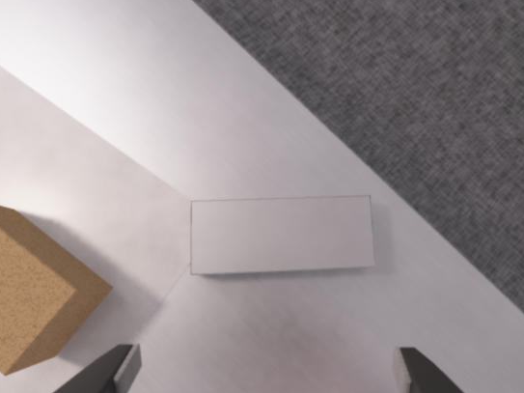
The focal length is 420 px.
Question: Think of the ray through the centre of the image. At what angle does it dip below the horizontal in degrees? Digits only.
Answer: 80

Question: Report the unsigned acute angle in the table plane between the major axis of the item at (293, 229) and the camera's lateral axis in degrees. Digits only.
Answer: 2

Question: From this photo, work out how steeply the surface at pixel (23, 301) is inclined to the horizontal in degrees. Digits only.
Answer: 0

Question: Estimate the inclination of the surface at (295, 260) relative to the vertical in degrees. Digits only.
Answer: 90

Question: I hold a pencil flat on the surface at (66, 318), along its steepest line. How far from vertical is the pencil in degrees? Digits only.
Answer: 0

